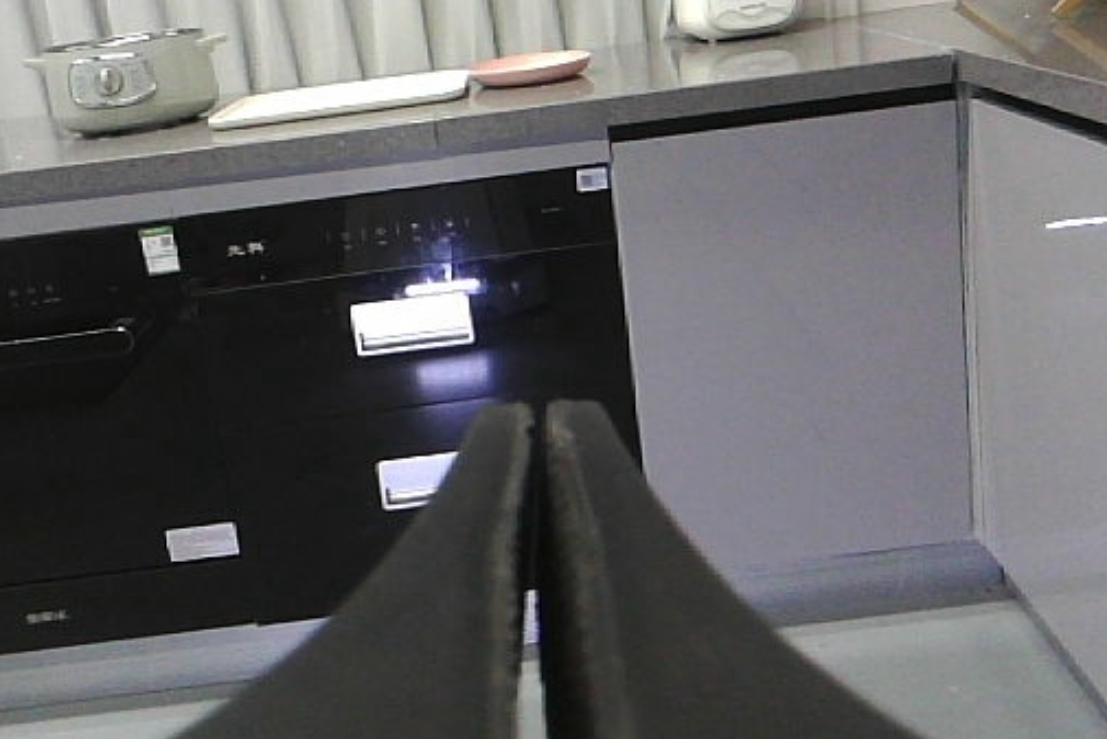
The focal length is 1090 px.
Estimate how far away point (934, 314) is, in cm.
152.3
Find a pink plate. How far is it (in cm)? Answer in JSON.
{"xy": [533, 69], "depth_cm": 160.5}
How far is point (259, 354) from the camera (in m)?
1.519
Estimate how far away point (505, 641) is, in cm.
7.3
